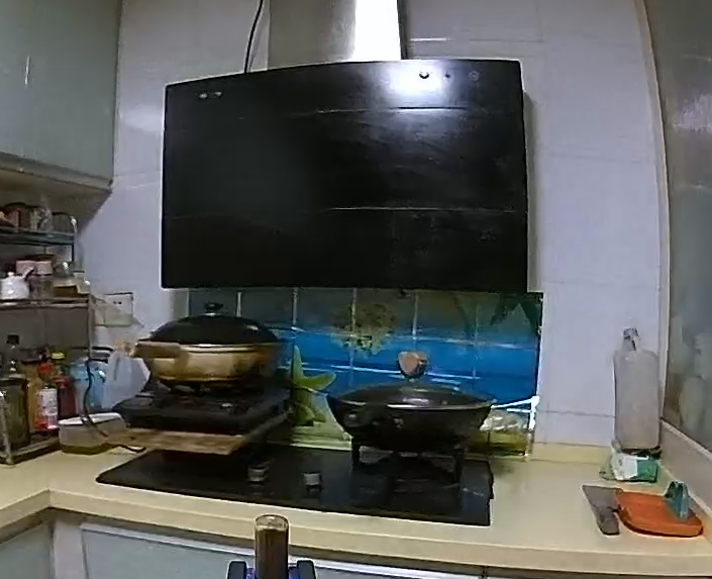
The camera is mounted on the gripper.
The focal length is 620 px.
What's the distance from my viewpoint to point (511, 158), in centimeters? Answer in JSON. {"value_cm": 129.8}
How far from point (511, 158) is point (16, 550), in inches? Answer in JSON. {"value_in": 49.4}
